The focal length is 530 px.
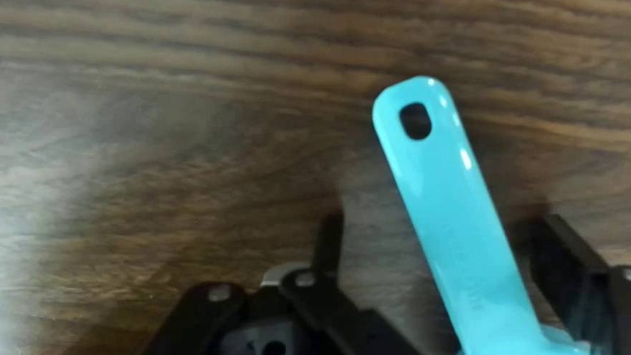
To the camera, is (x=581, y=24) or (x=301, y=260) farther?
(x=301, y=260)

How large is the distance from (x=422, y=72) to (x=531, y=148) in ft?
0.135

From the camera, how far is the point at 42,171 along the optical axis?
6.19 inches

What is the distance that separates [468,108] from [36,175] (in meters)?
0.126

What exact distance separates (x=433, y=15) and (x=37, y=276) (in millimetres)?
144

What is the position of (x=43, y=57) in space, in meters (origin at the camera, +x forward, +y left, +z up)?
(0.143, 0.071, 0.032)

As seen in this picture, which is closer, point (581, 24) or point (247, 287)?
point (581, 24)

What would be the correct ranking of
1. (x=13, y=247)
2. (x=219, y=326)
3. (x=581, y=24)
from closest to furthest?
1. (x=219, y=326)
2. (x=581, y=24)
3. (x=13, y=247)

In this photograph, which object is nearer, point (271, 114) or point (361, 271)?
point (271, 114)

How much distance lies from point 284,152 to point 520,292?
0.077m

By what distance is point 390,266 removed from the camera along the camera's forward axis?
17.1 cm

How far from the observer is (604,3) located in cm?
13.3

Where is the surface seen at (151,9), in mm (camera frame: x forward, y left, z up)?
(137, 41, 43)

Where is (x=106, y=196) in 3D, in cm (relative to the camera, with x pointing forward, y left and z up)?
(16.1, 6.1, -0.6)

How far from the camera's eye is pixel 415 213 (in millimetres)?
142

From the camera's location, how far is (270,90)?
146 millimetres

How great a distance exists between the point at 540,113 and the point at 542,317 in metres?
0.075

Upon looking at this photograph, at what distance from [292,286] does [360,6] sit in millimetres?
72

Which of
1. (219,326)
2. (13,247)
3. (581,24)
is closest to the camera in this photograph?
(219,326)

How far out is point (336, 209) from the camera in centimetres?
16.1

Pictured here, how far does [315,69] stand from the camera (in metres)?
0.143

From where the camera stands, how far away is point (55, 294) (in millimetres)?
176

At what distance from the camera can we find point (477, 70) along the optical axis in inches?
5.59
